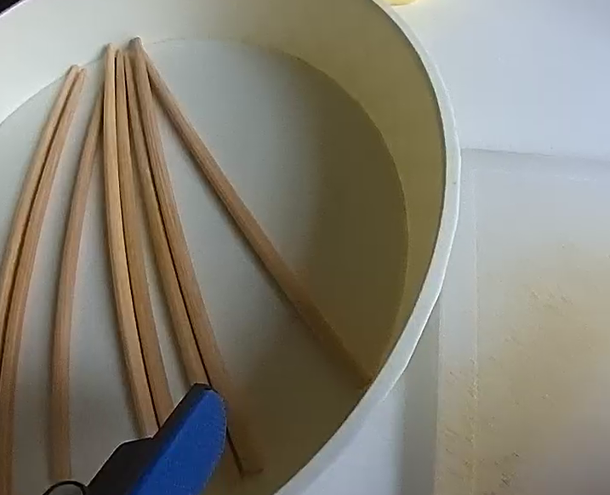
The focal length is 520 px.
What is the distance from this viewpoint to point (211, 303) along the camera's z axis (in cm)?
19.9

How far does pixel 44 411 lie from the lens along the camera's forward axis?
0.186 meters

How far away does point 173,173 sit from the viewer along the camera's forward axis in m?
0.233

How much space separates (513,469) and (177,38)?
0.902 feet

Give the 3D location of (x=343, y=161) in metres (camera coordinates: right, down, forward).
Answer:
(0.016, -0.038, 0.226)

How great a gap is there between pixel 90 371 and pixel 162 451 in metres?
0.120

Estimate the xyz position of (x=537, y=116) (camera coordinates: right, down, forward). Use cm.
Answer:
(12.2, -7.1, 25.4)

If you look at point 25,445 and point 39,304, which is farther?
point 39,304

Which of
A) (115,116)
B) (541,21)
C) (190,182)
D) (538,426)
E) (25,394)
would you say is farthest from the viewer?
(541,21)

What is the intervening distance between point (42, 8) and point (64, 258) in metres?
0.147

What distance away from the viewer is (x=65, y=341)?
197mm

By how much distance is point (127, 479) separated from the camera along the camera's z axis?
0.266ft

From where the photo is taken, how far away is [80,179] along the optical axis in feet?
0.770

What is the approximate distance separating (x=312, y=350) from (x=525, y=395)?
0.081m

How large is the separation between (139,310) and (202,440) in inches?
4.26

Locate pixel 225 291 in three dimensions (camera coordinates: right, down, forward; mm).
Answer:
(-31, 17, 201)

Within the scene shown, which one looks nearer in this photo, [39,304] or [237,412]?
[237,412]

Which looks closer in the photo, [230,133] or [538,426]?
[538,426]

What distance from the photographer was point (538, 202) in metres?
0.216

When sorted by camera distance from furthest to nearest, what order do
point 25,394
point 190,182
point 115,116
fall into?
point 115,116 > point 190,182 > point 25,394

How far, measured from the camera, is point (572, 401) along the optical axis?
0.563ft

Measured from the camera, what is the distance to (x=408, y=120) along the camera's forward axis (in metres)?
0.196

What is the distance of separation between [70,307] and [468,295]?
166 millimetres
